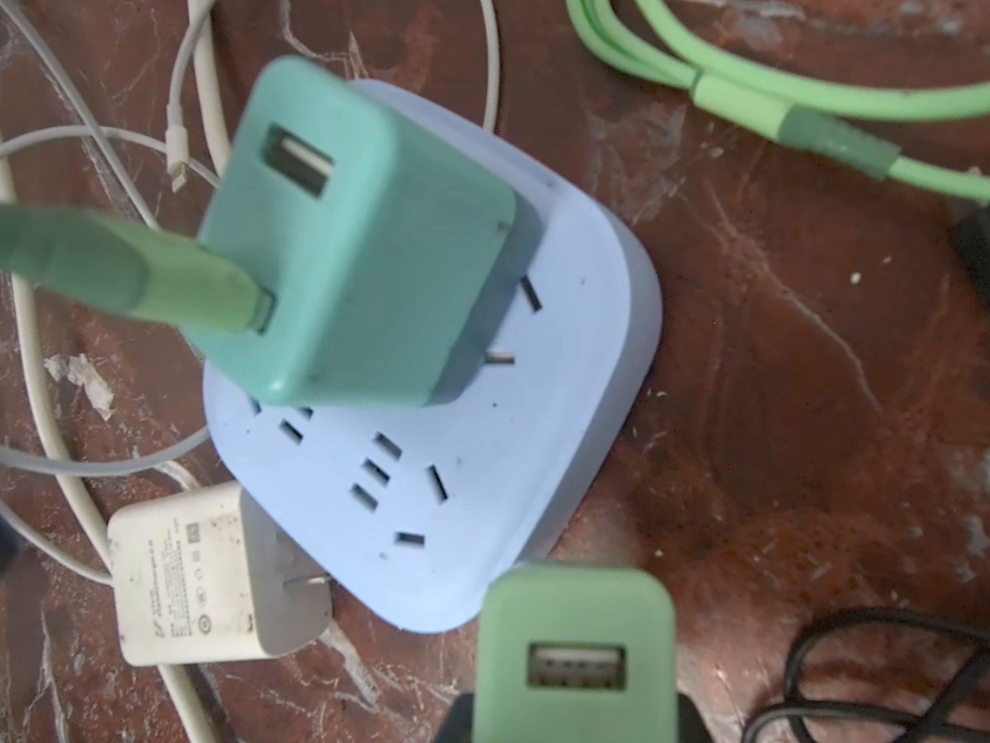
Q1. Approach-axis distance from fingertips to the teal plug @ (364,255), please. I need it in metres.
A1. 0.013 m.

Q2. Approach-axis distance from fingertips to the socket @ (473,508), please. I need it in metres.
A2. 0.035 m.

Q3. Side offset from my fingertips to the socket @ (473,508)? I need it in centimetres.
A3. Left by 1.7 cm.

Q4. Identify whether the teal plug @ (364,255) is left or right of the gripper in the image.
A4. Left.

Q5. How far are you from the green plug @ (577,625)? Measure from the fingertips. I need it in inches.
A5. 1.1 in.

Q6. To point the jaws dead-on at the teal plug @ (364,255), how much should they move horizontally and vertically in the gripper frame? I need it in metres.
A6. Left by 0.024 m / up by 0.067 m.

